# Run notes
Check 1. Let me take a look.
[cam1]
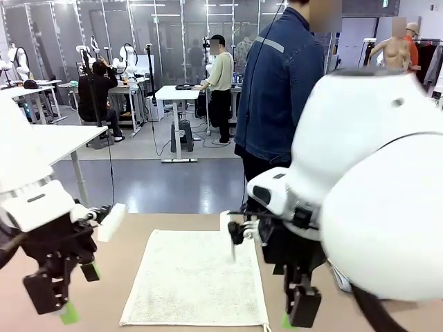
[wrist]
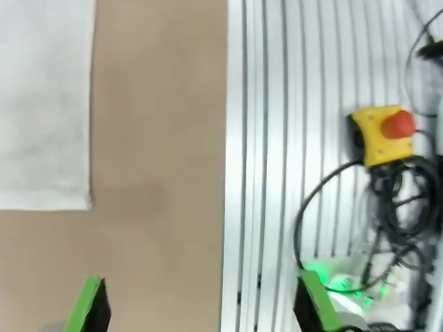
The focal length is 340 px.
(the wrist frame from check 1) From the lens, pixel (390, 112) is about 43.9 cm away.
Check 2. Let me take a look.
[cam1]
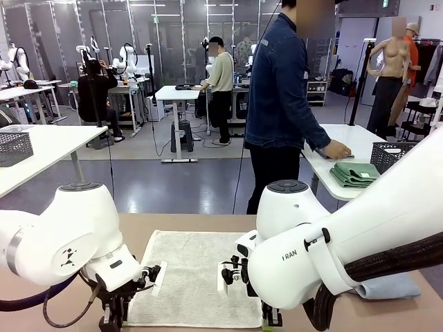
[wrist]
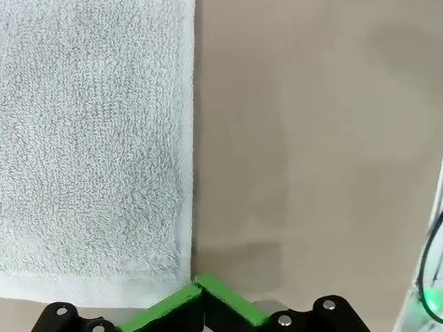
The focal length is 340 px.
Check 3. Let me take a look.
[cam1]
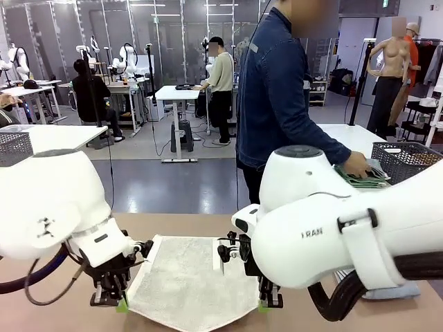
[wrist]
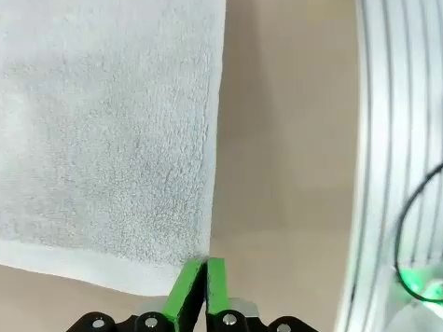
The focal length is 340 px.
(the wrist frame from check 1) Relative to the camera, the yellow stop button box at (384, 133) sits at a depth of 43.3 cm.
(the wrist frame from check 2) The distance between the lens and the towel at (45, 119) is 12.6 cm.
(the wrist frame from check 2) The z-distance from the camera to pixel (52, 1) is 11.4 cm.
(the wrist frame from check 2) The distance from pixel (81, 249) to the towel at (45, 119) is 6.1 cm.
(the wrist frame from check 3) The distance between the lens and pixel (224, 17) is 19.6 cm.
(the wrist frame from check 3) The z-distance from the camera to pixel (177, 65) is 19.1 cm.
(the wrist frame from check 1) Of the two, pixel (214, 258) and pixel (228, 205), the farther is pixel (228, 205).
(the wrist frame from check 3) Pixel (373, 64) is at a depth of 35.2 cm.
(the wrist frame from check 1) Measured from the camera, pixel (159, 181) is 31.7 cm away.
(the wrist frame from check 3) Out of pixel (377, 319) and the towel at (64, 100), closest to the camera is the towel at (64, 100).
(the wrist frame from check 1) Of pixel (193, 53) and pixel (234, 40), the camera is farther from pixel (234, 40).
